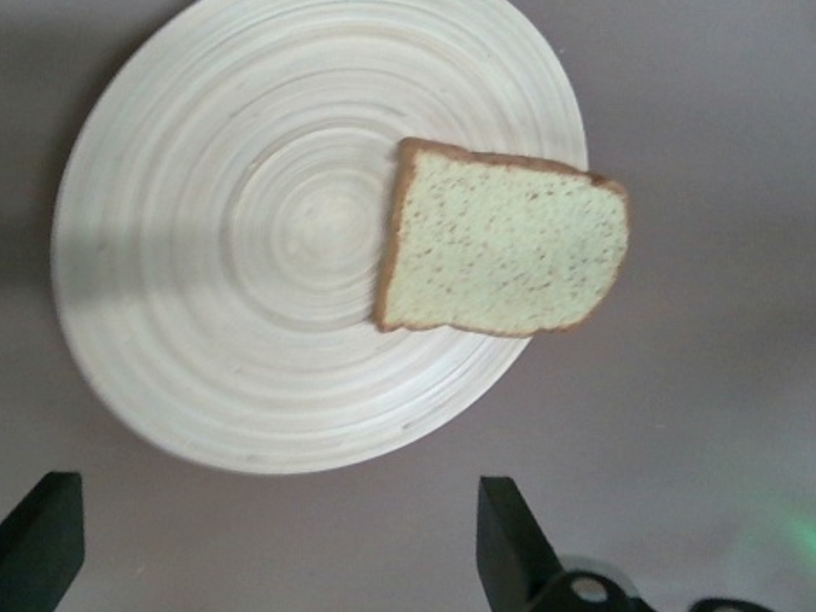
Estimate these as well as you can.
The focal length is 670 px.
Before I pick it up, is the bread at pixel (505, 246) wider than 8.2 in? no
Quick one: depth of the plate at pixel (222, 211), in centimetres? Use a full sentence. Relative to the camera, the plate at pixel (222, 211) sits at a depth of 35.2 cm.
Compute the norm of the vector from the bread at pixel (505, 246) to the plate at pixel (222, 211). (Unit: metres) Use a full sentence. Measured in 3D, the distance from the bread at pixel (505, 246) to the plate at pixel (222, 211) is 0.163 m.
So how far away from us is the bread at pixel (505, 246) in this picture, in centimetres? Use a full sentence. Measured from the camera, the bread at pixel (505, 246) is 38.8 cm away.
